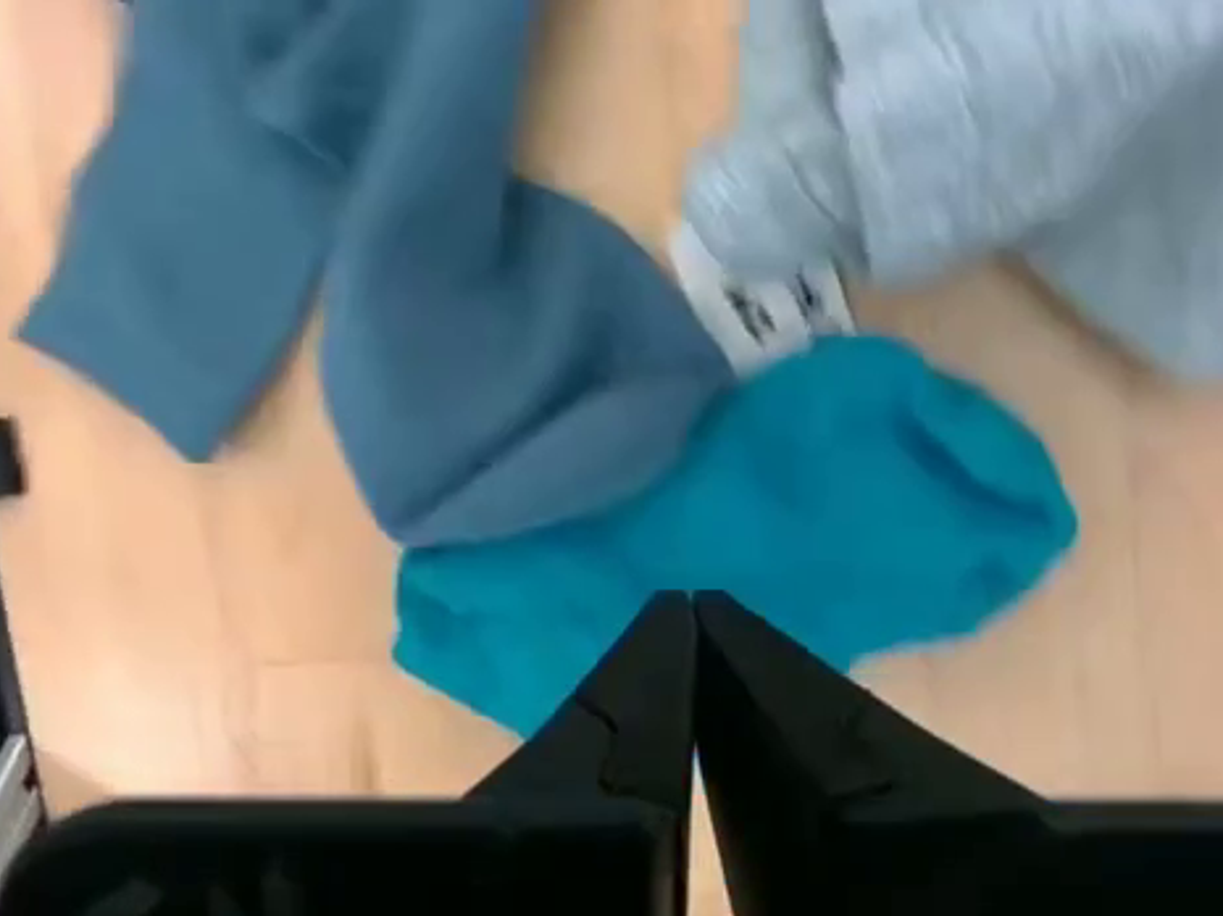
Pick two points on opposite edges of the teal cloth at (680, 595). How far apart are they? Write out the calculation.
Actual span ≈ 15.6 cm
Edges: (467, 704), (1020, 423)
Span in pixels = √((1020 − 467)² + (704 − 423)²) = 620 px
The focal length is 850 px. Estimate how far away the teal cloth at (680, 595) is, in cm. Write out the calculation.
Distance = focal length × actual span ÷ span in pixels = 850 × 15.6 ÷ 620 = 21.4 cm
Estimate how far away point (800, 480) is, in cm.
20.4
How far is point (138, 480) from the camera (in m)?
0.266
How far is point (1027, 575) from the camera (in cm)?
19.7
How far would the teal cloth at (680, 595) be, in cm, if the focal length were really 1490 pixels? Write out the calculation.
Distance = focal length × actual span ÷ span in pixels = 1490 × 15.6 ÷ 620 = 37.5 cm
